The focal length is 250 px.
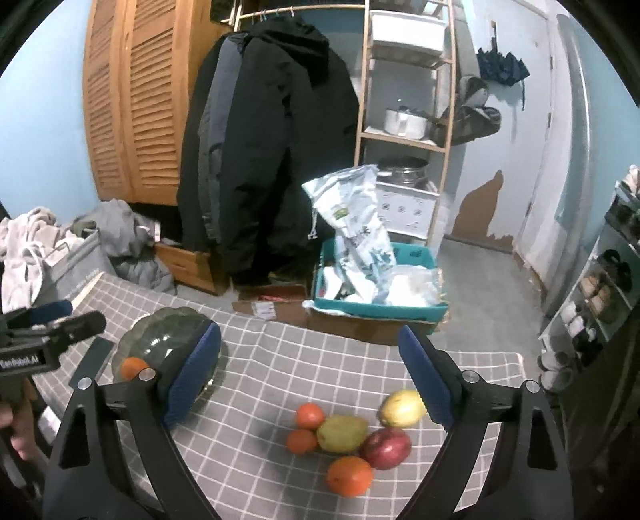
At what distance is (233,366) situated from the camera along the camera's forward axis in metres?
0.40

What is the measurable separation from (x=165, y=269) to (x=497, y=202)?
2.03 m

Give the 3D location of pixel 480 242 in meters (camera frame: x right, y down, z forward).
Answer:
(1.266, -0.122, 1.510)

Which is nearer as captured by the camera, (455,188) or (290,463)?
(290,463)

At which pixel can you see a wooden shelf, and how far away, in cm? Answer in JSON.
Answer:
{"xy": [404, 140], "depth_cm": 66.3}

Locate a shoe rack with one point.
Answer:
[600, 300]

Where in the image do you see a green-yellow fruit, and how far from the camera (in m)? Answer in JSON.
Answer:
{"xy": [342, 433], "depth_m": 0.276}

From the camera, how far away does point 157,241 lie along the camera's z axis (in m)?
0.98

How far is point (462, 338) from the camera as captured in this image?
0.89 m

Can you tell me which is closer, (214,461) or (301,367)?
(214,461)

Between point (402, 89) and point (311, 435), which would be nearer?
point (311, 435)

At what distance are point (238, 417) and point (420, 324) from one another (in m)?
0.49

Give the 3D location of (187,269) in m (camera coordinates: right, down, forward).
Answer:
(-0.538, 0.047, 0.990)

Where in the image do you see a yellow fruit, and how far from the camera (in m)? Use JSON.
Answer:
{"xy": [401, 408], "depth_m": 0.304}

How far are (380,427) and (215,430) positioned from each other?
265 mm

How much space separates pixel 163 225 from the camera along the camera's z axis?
1029mm

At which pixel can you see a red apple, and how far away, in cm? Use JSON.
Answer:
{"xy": [386, 448], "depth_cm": 24.9}

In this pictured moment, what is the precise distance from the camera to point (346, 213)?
0.58 m

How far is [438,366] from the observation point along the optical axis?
0.07 m

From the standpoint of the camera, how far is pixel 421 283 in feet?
1.93

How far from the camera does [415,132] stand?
0.67 m

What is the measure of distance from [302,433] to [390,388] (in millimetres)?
183
